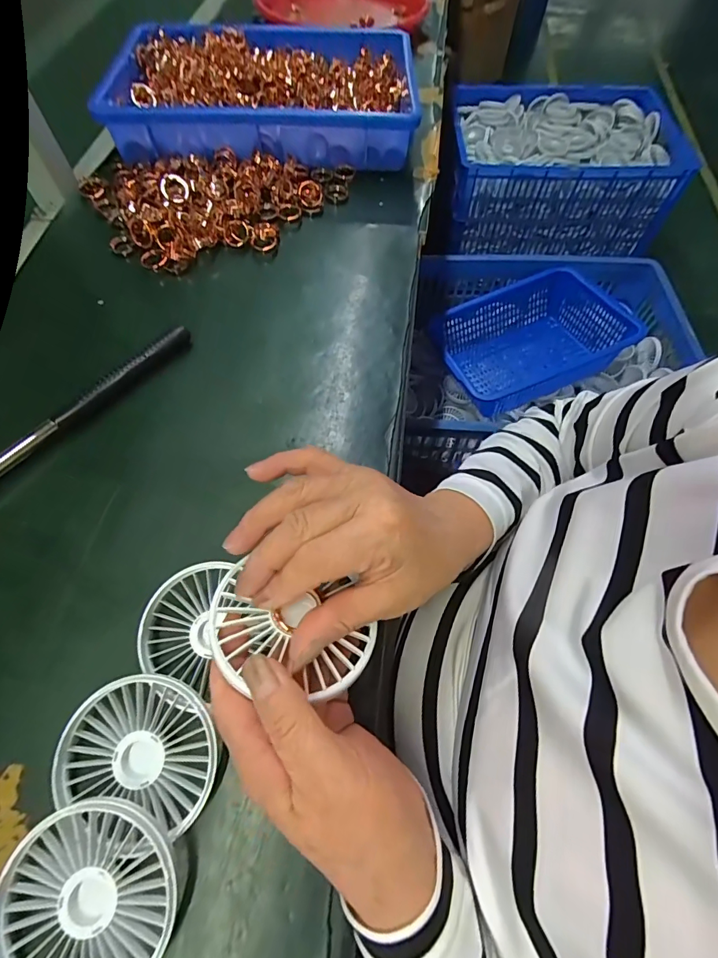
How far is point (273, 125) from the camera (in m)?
0.50
